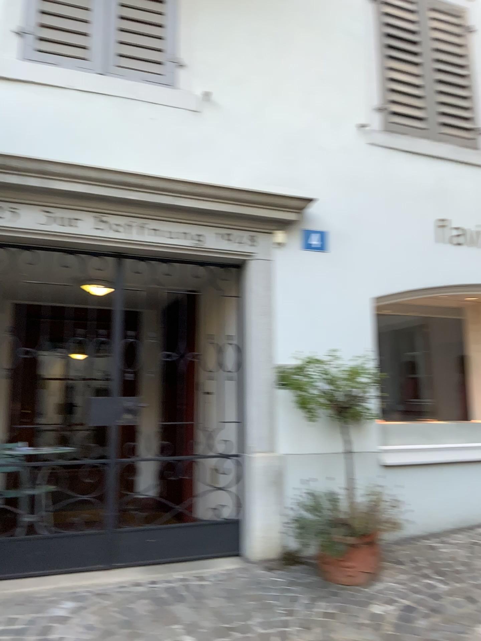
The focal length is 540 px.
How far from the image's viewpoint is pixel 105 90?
3498mm

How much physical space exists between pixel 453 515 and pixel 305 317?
5.78ft

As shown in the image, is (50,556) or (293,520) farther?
(293,520)

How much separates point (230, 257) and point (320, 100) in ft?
4.81

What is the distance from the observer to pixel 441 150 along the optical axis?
14.1ft

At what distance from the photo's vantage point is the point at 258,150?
3775 mm

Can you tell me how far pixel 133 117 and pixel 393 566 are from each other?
3.29m

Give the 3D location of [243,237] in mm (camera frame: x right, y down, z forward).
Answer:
(24, -510, 3605)

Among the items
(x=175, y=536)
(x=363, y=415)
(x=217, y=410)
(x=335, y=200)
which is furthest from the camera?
(x=217, y=410)

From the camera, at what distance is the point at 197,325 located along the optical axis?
497 centimetres

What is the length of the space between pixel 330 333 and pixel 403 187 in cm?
133

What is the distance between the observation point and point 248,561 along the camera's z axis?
11.1 feet

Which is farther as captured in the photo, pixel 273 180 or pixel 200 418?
pixel 200 418

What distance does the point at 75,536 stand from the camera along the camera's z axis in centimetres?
316

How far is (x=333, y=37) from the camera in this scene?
4.18 m

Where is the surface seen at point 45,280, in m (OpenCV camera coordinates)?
(-1.60, -0.27, 4.41)

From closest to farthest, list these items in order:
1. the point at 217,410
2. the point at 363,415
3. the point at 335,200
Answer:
the point at 363,415, the point at 335,200, the point at 217,410

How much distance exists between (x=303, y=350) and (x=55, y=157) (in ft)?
6.61

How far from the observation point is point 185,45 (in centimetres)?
377

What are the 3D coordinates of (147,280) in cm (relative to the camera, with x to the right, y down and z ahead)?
(-75, -27, 439)

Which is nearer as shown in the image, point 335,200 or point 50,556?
point 50,556

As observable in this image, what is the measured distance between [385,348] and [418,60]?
2.42 m

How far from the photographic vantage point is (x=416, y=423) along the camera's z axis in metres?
3.92
